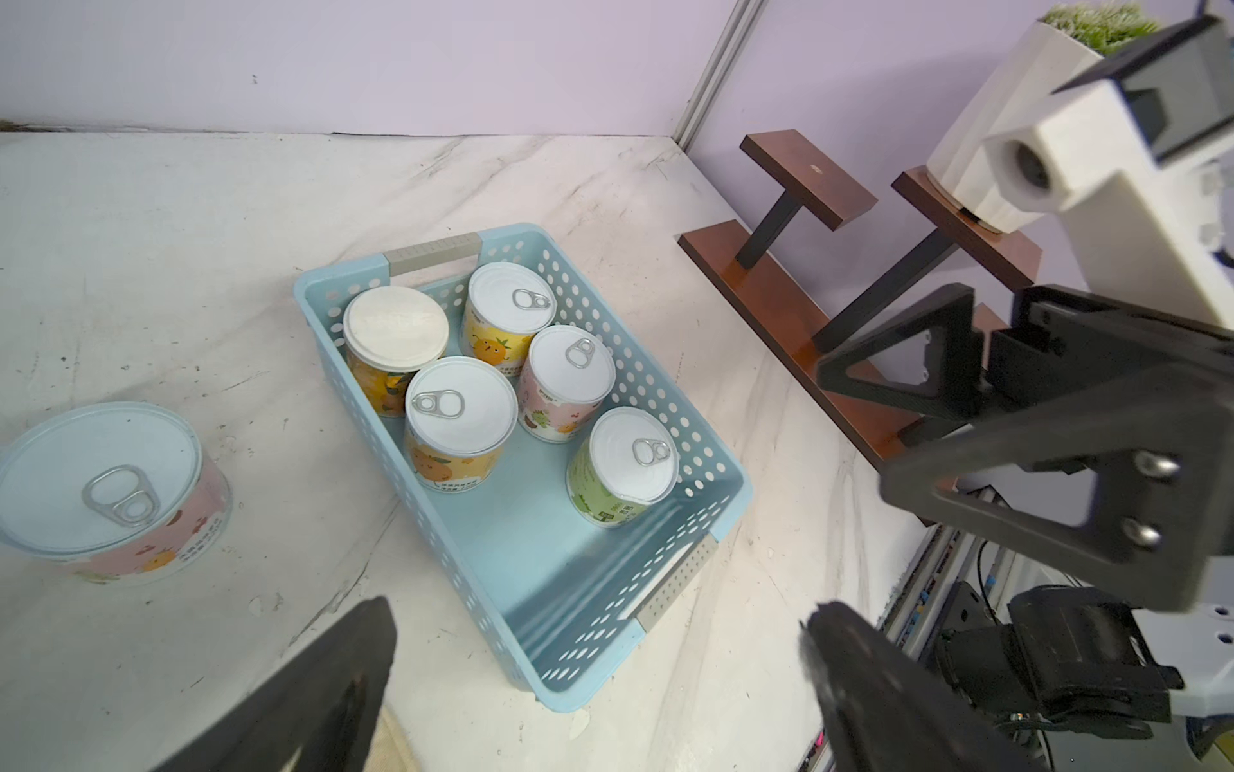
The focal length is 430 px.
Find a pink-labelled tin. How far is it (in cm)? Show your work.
Pixel: (567, 376)
Edges: (546, 440), (583, 331)
Size in pixels = sqrt((583 - 546)**2 + (440 - 331)**2) = 115 px
Actual size ~ 9.4 cm
Depth = focal length * actual size / size in pixels = 430 * 9.4 / 115 = 35.1 cm
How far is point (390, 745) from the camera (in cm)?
23.3
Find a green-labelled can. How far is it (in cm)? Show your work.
Pixel: (623, 464)
Edges: (591, 520), (656, 420)
Size in pixels = sqrt((656 - 591)**2 + (520 - 420)**2) = 119 px
Actual size ~ 9.2 cm
Depth = focal length * actual size / size in pixels = 430 * 9.2 / 119 = 33.2 cm
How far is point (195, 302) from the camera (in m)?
0.329
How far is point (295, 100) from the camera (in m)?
0.432
